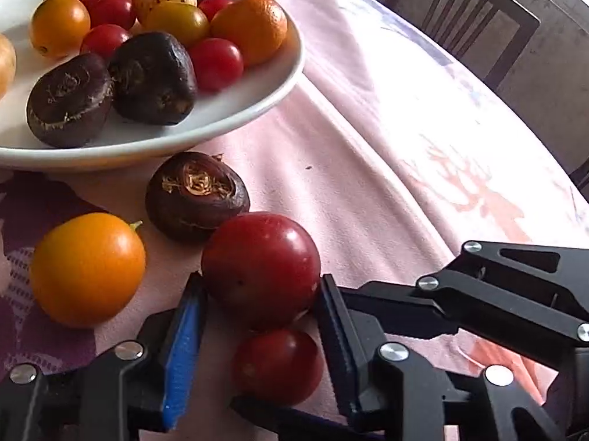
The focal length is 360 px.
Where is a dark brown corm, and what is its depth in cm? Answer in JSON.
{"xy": [196, 195], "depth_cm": 13.2}
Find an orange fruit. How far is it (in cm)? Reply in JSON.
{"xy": [88, 268], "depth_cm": 9.5}
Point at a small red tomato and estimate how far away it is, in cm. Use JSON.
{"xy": [274, 361], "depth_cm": 9.9}
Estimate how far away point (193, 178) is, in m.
0.136
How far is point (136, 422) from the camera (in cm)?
6.6
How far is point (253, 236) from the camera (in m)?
0.111
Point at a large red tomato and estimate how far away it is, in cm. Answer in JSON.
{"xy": [261, 265], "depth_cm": 10.7}
